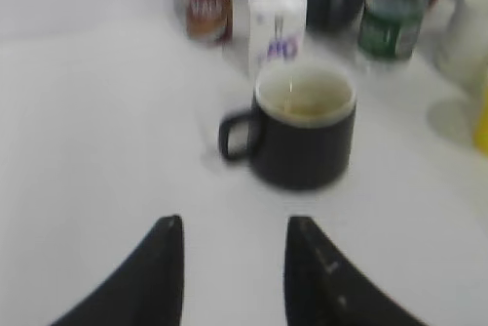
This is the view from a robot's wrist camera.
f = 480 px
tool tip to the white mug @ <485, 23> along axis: 36 centimeters
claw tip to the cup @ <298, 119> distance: 25 centimeters
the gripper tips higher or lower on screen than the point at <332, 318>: higher
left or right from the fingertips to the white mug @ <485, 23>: right
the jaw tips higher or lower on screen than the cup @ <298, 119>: lower
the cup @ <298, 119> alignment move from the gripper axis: right by 5 centimeters / down by 5 centimeters
